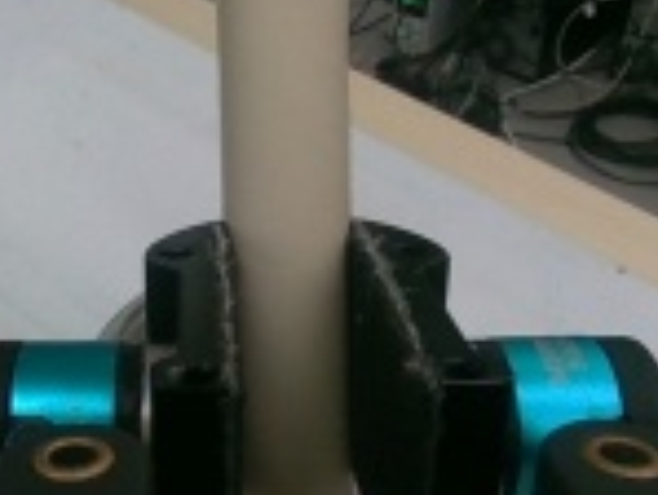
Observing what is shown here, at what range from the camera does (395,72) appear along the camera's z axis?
1877 millimetres

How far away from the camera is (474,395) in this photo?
74 mm

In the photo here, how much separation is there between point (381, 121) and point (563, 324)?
185mm

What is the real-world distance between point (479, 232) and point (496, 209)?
2.3cm

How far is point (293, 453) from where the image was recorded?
99mm

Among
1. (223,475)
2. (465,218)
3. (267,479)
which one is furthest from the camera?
(465,218)

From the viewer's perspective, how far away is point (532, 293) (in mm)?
470

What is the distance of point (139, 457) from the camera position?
0.208ft

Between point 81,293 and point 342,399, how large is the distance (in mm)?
374

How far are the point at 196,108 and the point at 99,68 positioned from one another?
3.31 inches

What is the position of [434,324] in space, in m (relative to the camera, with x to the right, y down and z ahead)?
(0.009, 0.006, 0.082)

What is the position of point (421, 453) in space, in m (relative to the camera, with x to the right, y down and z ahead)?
(0.007, 0.016, 0.077)

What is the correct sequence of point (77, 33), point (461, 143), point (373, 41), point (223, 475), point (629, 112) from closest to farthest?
point (223, 475) < point (461, 143) < point (77, 33) < point (629, 112) < point (373, 41)

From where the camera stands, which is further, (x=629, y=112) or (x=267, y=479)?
(x=629, y=112)

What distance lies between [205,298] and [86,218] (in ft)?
1.411

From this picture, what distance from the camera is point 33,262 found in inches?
18.51

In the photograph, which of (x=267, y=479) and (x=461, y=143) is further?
(x=461, y=143)

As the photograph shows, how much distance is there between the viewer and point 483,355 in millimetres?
77

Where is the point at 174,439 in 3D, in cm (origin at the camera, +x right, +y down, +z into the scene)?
(-1.2, 1.5, 7.3)

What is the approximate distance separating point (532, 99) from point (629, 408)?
5.947 feet

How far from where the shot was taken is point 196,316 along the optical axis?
83 millimetres

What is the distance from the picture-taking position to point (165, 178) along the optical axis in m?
0.529

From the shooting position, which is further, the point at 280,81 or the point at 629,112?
the point at 629,112
